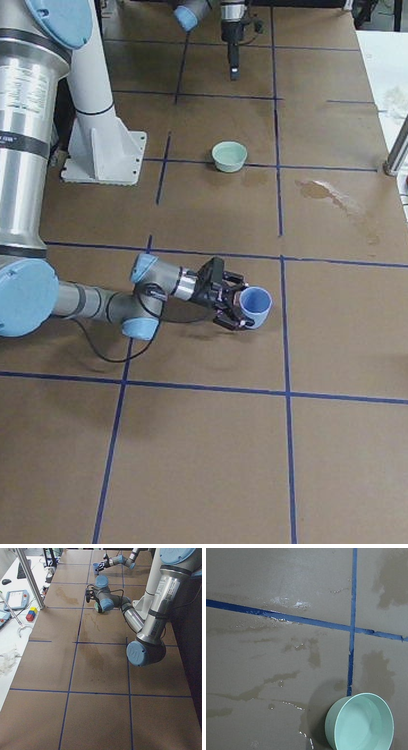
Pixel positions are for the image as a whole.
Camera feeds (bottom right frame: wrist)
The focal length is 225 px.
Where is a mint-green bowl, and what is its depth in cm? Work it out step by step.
Position in the image: (360, 731)
Opposite edges: (326, 739), (393, 724)
Span in pixels = √((393 − 326)² + (739 − 724)²) = 69 px
Actual span ≈ 12.0 cm
Distance from the camera = focal length × actual span ÷ span in pixels = 225 × 12.0 ÷ 69 = 39.1 cm
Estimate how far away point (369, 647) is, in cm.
42.1
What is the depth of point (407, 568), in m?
0.47
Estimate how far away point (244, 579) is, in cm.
33.4
